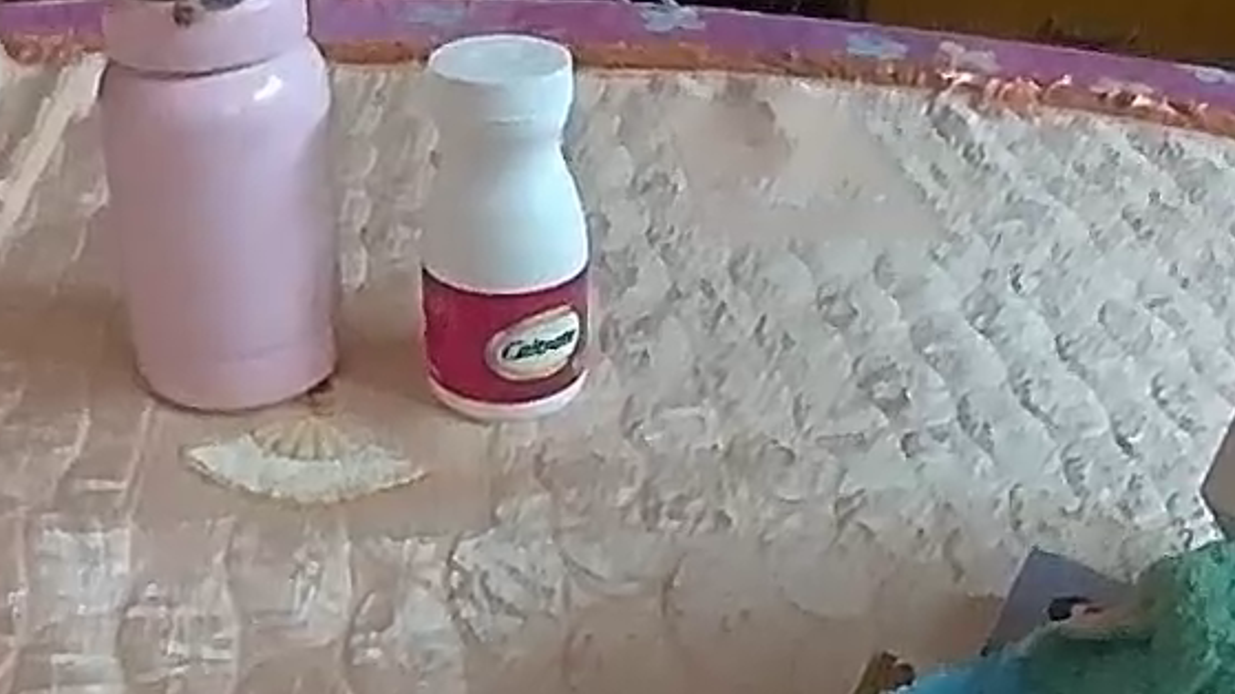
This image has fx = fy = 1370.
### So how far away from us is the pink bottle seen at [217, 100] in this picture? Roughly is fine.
about 0.34 metres

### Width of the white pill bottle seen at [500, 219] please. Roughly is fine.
about 0.04 metres

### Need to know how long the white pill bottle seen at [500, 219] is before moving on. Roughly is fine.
about 0.11 metres

